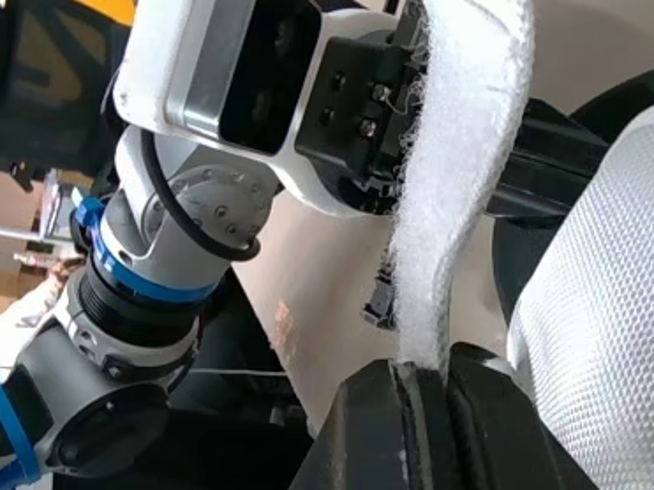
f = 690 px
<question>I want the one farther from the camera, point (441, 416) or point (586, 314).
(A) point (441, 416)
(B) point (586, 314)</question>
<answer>B</answer>
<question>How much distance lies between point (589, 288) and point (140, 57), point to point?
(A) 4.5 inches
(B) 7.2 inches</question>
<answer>A</answer>
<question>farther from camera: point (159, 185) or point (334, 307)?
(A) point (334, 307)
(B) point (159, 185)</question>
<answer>A</answer>
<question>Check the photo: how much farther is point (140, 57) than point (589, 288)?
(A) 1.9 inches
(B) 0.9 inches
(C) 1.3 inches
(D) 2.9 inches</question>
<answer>C</answer>
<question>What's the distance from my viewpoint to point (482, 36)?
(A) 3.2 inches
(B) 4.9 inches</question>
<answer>A</answer>
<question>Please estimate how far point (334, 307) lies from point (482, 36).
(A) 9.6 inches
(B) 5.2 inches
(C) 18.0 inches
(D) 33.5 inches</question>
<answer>A</answer>
